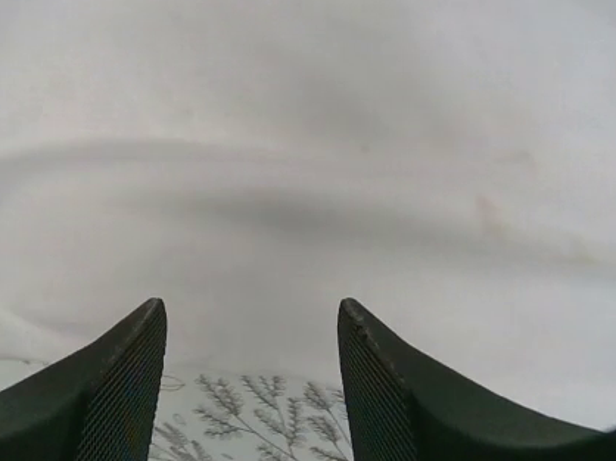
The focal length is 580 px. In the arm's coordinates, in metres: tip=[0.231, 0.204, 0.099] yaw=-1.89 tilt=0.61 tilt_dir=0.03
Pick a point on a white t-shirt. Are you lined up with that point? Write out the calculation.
White t-shirt: pixel (252, 102)
Spot straight below the gripper: (304, 222)
Error right in the image ≈ -0.021 m
Error up in the image ≈ 0.047 m
Image right, in the arm's axes = (cos(yaw), sin(yaw)) = (cos(-1.89), sin(-1.89)) = (-0.314, -0.949)
Image up, in the arm's axes = (-sin(yaw), cos(yaw)) = (0.949, -0.314)
Move = error right × image right + error up × image up = -0.021 × (-0.314, -0.949) + 0.047 × (0.949, -0.314) = (0.051, 0.005) m
Goal = tip + move = (0.231, 0.204) + (0.051, 0.005) = (0.282, 0.209) m
Length of the move = √(0.051² + 0.005²) = 0.051 m
Lined up (within 0.02 m)? 0.051 ≥ 0.02, so no
